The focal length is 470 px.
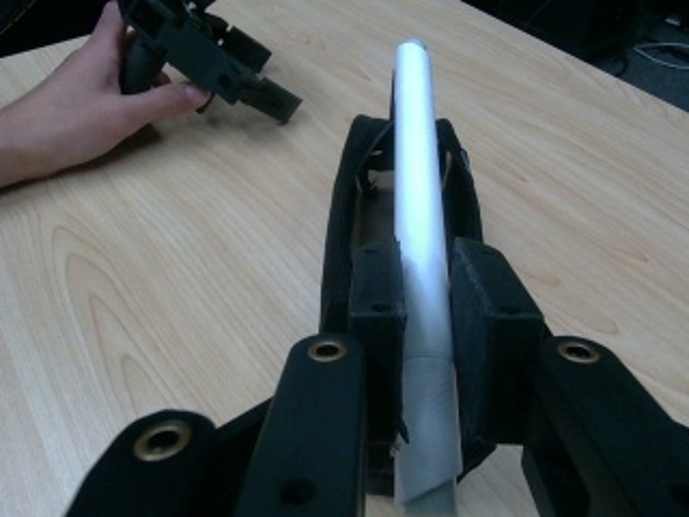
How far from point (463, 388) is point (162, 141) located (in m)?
0.351

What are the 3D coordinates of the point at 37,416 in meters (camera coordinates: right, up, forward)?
(-0.149, -0.077, 0.237)

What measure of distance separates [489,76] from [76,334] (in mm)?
394

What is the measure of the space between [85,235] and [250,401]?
16.5cm

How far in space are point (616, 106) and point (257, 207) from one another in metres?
0.328

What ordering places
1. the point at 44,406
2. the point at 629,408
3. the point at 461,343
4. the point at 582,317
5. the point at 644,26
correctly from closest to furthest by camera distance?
the point at 629,408
the point at 461,343
the point at 44,406
the point at 582,317
the point at 644,26

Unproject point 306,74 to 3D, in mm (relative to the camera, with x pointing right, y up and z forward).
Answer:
(-34, 171, 437)

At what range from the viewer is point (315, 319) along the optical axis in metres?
0.268

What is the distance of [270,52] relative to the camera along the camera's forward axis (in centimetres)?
43.0

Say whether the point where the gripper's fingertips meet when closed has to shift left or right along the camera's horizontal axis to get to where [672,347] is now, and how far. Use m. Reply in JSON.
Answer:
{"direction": "right", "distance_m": 0.168}

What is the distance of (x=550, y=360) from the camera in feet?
0.226

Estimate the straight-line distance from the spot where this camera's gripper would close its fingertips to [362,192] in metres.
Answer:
0.225

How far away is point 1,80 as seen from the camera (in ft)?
1.421

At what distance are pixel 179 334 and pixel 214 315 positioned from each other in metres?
0.021

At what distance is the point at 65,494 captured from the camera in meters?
0.215

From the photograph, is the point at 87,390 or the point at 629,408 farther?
the point at 87,390

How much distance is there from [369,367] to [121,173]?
32.9cm

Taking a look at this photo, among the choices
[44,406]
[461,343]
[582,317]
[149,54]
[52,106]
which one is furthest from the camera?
[149,54]

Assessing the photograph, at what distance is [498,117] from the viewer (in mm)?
391

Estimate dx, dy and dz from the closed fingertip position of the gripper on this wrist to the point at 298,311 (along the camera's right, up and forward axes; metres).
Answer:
(-0.043, -0.024, 0.161)

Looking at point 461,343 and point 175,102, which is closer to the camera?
point 461,343

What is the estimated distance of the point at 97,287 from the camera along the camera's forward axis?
0.937 ft

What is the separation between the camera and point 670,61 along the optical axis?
1.669 metres

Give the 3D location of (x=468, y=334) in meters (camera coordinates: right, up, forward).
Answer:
(0.023, -0.014, 0.086)

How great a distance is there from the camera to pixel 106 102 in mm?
327

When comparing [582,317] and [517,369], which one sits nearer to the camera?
[517,369]

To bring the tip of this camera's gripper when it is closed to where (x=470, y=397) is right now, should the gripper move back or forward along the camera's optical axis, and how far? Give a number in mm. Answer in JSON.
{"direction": "back", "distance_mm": 28}
